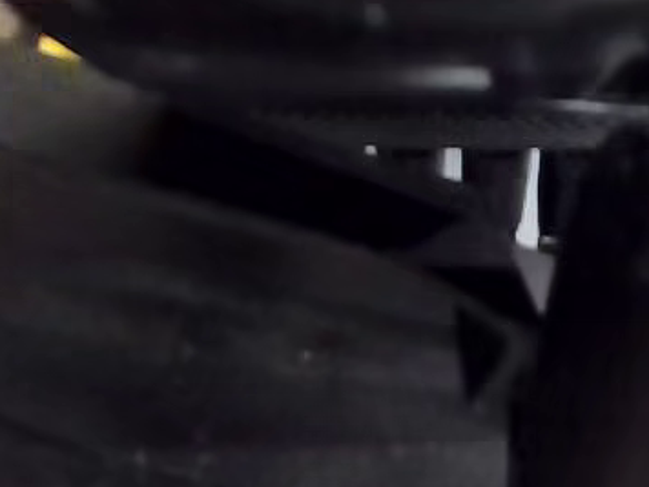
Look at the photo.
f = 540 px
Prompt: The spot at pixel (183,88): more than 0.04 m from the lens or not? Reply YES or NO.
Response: YES

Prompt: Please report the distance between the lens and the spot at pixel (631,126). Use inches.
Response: 2.0 in or so.

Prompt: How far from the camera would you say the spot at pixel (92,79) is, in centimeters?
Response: Its depth is about 8.2 cm.

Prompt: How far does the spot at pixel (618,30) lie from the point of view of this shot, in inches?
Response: I'd estimate 1.7 in.

